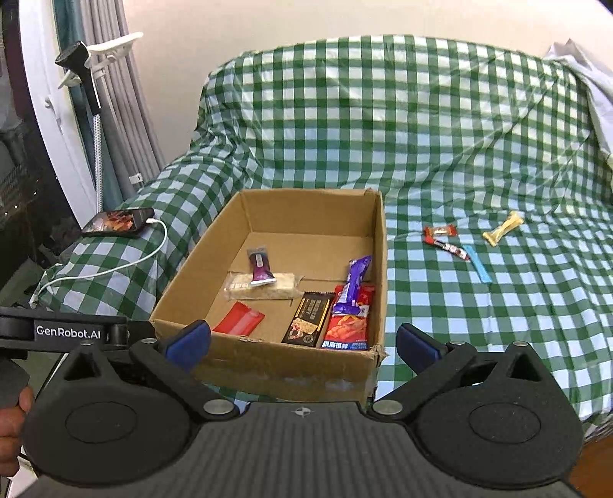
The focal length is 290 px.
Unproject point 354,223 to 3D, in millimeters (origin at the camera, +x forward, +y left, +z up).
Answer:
(538, -98, 61)

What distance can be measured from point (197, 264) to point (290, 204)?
8.55 inches

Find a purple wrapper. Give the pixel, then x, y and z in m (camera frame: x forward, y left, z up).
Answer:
(354, 285), at (0.406, -0.074, -0.043)

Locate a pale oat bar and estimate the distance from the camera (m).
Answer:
(264,290), 0.440 m

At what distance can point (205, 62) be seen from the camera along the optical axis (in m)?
0.783

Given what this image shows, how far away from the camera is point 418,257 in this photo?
1.703 ft

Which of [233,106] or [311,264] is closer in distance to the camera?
[311,264]

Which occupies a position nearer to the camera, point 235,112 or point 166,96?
point 235,112

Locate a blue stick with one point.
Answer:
[479, 264]

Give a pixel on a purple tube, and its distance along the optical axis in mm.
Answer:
[261, 268], 447 mm

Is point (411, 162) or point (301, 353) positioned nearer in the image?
point (301, 353)

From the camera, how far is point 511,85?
0.510 meters

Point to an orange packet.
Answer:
(347, 331)

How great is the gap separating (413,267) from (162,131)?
1.051 metres

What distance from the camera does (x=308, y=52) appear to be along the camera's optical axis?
24.01 inches

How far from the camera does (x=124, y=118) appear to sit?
79.2cm

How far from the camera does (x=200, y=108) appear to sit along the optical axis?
0.774 metres

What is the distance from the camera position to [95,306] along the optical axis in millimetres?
328

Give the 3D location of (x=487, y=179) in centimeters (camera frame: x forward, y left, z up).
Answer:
(61.0, -47.5, 19.7)

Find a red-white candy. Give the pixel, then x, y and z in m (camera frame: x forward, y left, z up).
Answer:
(440,230), at (0.555, -0.287, 0.054)

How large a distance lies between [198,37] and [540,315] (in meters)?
1.199

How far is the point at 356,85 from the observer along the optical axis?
2.048 feet

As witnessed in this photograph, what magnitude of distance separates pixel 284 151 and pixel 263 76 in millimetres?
224
